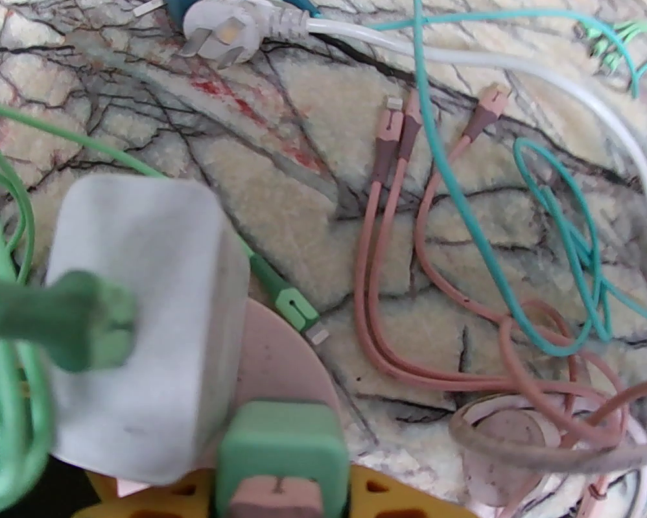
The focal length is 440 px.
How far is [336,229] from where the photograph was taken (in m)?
0.161

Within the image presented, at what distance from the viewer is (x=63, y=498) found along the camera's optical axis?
0.072 m

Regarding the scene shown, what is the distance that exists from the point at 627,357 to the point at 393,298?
128 mm

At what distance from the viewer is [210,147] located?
0.162m

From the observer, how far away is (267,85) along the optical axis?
169 mm

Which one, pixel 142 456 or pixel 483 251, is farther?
pixel 483 251

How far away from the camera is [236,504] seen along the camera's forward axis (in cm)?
6.3

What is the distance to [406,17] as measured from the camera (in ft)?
0.599

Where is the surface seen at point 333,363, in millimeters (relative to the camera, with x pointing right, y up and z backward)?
(4, -37, -152)

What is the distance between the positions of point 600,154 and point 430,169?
0.334 feet

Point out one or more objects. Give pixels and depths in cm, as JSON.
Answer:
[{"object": "white charger", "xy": [145, 325], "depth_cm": 6.8}, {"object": "green plug", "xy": [281, 441], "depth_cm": 7.2}]

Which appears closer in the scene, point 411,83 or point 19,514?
point 19,514

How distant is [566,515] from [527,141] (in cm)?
17.6

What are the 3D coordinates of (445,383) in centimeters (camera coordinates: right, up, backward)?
(4.4, -4.4, -14.6)

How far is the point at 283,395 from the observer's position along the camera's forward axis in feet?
0.343

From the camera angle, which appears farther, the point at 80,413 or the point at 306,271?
the point at 306,271

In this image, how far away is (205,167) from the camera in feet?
0.526

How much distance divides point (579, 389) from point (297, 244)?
0.133m
